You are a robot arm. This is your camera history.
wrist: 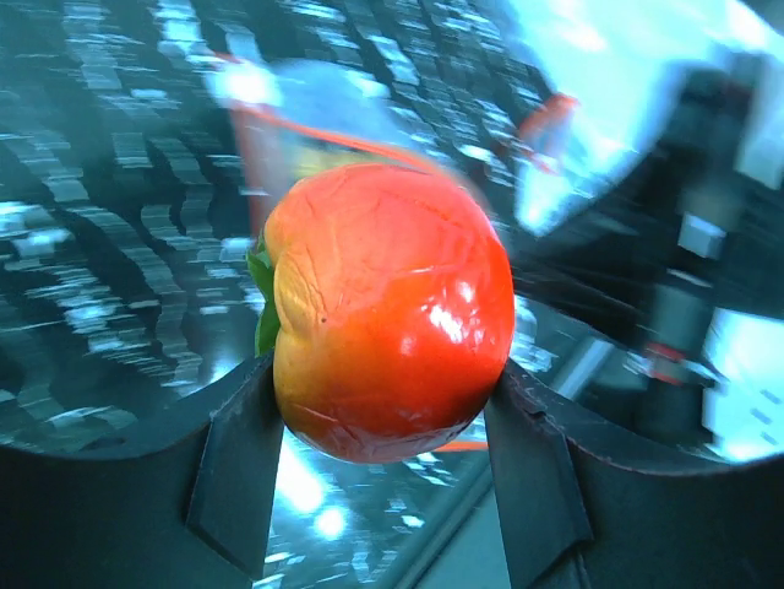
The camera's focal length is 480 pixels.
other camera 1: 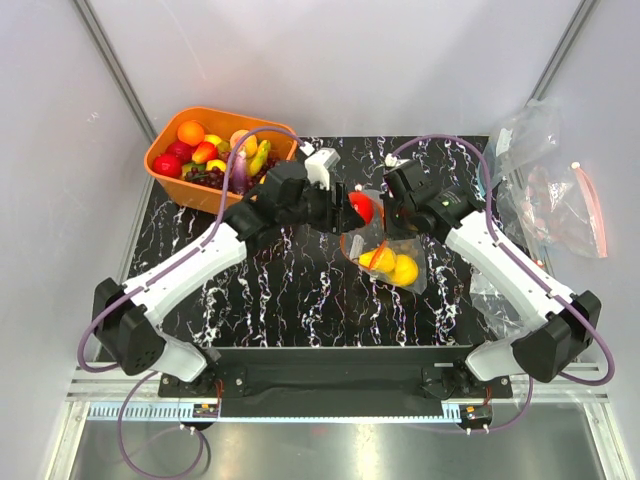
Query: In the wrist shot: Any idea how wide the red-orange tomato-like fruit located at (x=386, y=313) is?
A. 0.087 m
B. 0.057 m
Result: B
